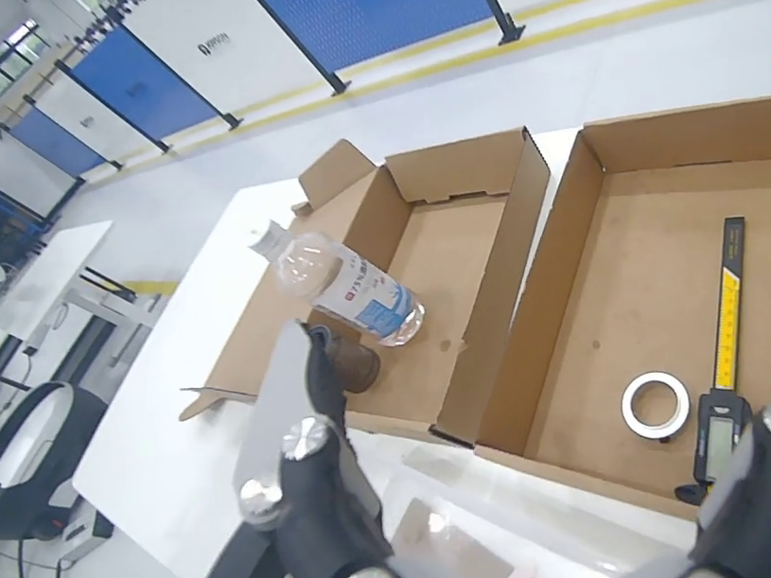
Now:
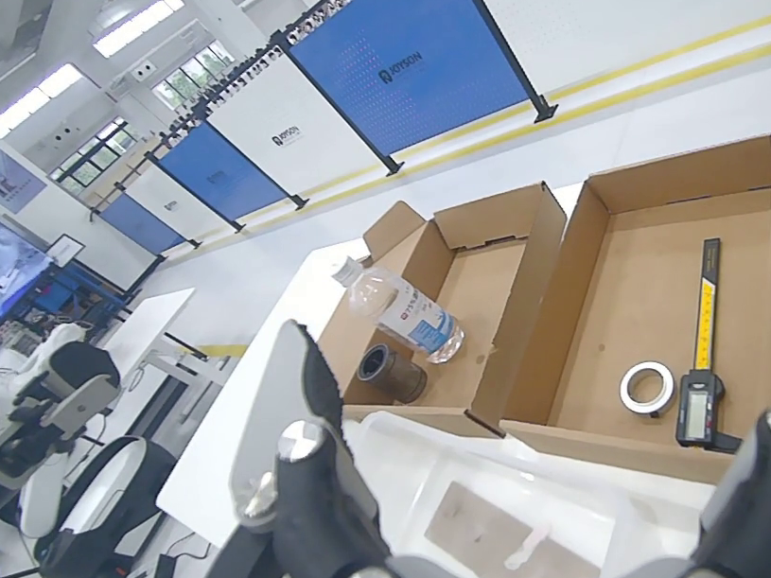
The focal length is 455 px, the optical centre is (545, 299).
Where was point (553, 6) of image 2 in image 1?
out of view
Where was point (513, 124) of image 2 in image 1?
[474, 44]
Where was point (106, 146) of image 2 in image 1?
[16, 52]
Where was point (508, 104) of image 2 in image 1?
[469, 21]
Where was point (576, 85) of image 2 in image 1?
[546, 4]
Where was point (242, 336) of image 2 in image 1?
[173, 272]
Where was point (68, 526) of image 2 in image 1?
out of view
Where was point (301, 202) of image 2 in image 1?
[234, 122]
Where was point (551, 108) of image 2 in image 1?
[517, 29]
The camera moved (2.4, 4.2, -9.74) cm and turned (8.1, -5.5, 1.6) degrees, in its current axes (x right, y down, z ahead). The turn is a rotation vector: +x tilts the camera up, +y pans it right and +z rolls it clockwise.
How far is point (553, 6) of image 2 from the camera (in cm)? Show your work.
Same point in image 1: out of view, so can't triangulate
Depth by eye ≈ 228.9 cm
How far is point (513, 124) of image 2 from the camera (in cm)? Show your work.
Same point in image 1: (474, 44)
Lens distortion: small
With the camera's turn undone = (474, 44) rotated by (-8.1, 5.5, -1.6) degrees = (516, 126)
Parallax in x = 516 - 513 = 3 px, too small to triangulate
Depth by eye ≈ 290.1 cm
